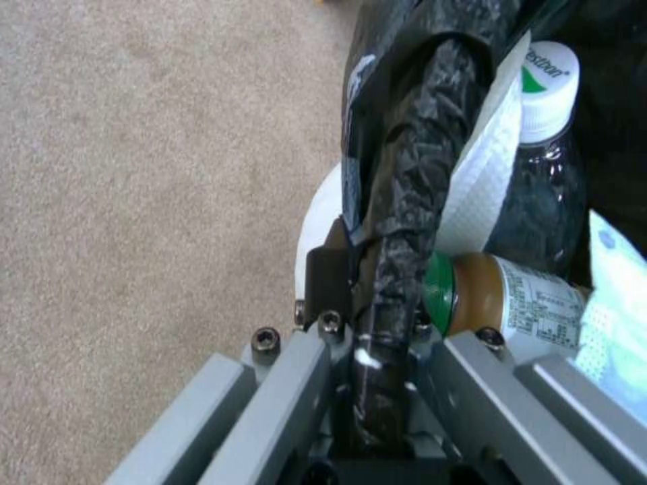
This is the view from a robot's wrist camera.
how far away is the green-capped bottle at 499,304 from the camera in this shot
5.4 inches
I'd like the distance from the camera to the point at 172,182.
19.8 inches
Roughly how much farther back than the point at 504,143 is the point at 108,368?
11.1 inches
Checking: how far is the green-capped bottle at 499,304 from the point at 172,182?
19.0 inches
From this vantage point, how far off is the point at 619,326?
4.8 inches
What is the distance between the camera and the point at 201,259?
19.1 inches
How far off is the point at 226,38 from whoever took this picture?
24.8 inches
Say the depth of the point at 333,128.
26.5 inches
